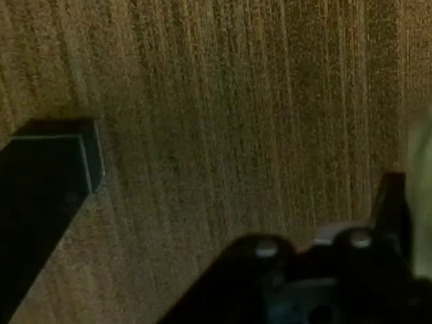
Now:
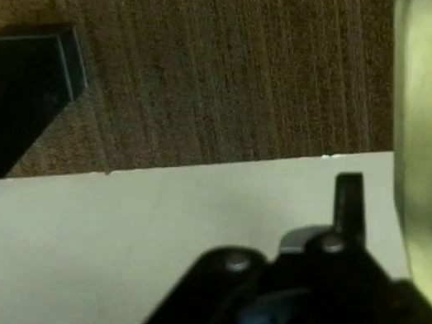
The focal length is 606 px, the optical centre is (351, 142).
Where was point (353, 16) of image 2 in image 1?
[360, 116]
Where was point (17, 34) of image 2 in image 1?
[42, 131]
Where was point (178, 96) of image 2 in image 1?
[190, 184]
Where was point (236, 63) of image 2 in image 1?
[247, 155]
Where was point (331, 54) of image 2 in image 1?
[338, 149]
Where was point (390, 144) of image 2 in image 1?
hidden
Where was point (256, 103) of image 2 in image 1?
[265, 192]
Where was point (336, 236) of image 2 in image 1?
on the gripper
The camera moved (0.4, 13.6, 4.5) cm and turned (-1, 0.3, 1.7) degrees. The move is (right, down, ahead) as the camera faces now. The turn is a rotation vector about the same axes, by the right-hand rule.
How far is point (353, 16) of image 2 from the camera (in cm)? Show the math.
In image 1: (360, 116)
Lens distortion: small
Without the rotation = (360, 116) rotated by (1, -0.3, -1.7) degrees = (356, 105)
Parallax in y = 105 - 16 = 89 px
Pixels from centre = 105 - 142 = -37 px
Depth = (focal length · move down - pixels from centre · move ahead) / parallax = (606 · 13.6 - (-37) · 4.5) / 89 = (8241.6 - (-166.5)) / 89 = 8408.1 / 89 = 94.5 cm
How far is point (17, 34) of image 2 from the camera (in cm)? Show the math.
In image 1: (42, 131)
Lens distortion: small
Without the rotation = (42, 131) rotated by (1, -0.3, -1.7) degrees = (38, 130)
Parallax in y = 130 - 34 = 96 px
Pixels from centre = 130 - 142 = -12 px
Depth = (focal length · move down - pixels from centre · move ahead) / parallax = (606 · 13.6 - (-12) · 4.5) / 96 = (8241.6 - (-54)) / 96 = 8295.6 / 96 = 86.4 cm
